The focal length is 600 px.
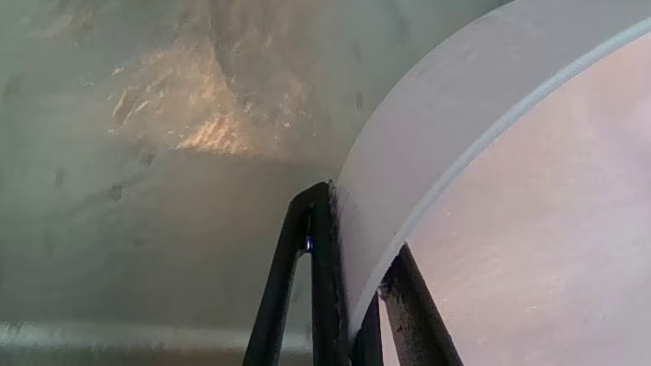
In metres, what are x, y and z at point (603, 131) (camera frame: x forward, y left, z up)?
(0.160, -0.071, 0.013)

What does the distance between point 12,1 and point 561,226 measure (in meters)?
0.23

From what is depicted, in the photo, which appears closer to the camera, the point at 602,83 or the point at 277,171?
the point at 602,83

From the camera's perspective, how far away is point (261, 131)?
307mm

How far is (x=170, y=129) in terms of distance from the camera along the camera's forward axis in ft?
0.95

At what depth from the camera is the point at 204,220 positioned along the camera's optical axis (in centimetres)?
31.1

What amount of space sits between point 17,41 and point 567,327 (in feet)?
0.79

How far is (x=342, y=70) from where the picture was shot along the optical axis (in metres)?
0.31

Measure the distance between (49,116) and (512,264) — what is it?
0.21 meters

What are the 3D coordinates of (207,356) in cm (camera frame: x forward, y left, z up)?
(32.5, 6.7, -9.8)

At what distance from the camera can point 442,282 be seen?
169 mm

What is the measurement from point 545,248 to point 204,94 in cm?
18.0

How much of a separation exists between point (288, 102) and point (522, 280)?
0.17 m

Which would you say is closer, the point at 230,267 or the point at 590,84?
the point at 590,84

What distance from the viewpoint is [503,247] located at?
0.561ft

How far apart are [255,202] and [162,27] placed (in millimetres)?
100

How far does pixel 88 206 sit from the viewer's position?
0.942ft

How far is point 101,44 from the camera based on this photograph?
0.874 feet

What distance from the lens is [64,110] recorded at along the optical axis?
26.9 centimetres

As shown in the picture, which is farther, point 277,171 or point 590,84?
point 277,171

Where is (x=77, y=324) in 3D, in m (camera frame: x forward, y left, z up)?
(0.306, 0.134, -0.076)
